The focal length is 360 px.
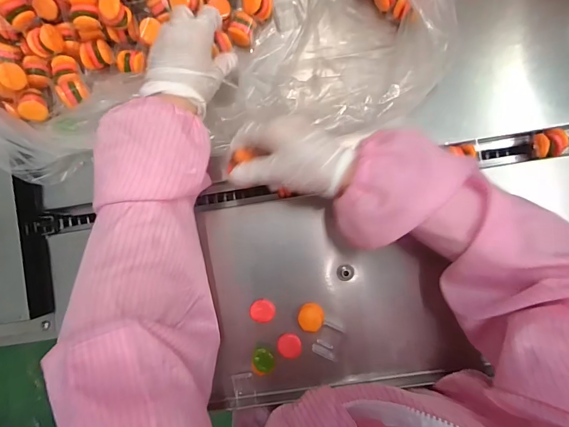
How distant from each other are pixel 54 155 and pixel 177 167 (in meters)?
0.210

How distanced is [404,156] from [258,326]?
27.3cm

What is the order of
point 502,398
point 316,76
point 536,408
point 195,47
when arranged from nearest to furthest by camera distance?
point 536,408, point 502,398, point 195,47, point 316,76

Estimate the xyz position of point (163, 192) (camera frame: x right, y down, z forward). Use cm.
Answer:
(-10.8, -1.9, 31.9)

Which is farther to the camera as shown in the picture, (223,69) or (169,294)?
(223,69)

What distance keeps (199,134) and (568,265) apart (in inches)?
13.01

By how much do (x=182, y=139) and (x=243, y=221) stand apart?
149mm

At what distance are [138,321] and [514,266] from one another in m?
0.306

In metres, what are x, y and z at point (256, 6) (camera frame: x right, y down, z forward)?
(-0.033, -0.240, 0.417)

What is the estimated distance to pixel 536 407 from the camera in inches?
10.02

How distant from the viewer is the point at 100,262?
0.300m

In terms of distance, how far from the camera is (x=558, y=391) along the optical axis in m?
0.242

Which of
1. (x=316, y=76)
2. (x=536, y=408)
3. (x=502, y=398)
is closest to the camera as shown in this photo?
(x=536, y=408)

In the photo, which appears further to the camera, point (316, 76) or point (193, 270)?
point (316, 76)

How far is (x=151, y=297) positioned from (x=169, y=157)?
123mm

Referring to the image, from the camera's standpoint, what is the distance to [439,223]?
1.057 ft

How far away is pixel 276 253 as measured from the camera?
448mm

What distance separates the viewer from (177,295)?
1.096 feet

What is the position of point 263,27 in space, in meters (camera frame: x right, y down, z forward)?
(-0.026, -0.231, 0.446)

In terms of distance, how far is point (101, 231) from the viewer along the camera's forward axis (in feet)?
1.013

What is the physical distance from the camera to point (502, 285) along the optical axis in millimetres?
310

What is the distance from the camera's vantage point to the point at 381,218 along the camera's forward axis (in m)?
0.291

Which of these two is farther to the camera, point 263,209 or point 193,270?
point 263,209
